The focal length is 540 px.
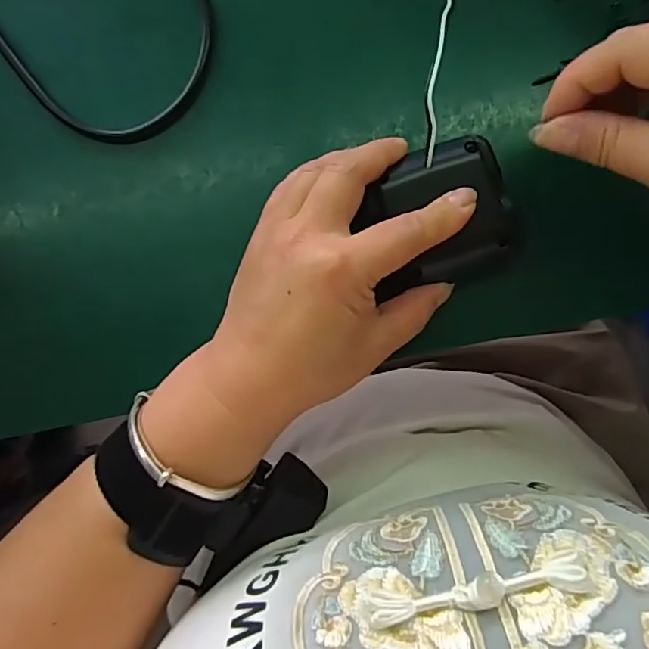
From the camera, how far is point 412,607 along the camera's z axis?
204 millimetres

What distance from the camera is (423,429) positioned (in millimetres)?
370

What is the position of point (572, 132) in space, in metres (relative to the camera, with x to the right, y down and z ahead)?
(0.100, -0.079, 0.211)

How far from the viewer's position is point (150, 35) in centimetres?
28.6

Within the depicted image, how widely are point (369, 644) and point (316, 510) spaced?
0.078 metres

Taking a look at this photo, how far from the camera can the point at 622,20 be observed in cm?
27.2

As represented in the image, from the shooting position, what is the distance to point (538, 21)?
0.280 meters

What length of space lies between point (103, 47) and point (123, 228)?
104mm

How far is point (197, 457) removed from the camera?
0.232 meters

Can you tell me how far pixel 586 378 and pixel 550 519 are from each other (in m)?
0.245

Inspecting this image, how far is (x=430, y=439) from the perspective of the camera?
1.186 ft

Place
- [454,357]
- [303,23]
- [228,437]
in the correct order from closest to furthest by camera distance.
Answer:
[228,437] → [303,23] → [454,357]

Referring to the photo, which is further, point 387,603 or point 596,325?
point 596,325

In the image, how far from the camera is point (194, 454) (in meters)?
0.232

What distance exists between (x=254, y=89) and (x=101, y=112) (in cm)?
8.4

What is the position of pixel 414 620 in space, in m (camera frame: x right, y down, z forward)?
(0.031, 0.101, 0.204)

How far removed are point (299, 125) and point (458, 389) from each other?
237 millimetres

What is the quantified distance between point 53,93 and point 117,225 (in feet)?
0.270

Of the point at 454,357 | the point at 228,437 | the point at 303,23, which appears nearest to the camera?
the point at 228,437

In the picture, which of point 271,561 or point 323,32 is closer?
point 271,561

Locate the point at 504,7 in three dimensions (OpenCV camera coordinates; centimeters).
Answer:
(10.0, -17.9, 28.2)

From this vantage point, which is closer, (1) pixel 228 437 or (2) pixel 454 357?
(1) pixel 228 437

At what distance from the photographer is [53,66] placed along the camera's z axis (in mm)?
284
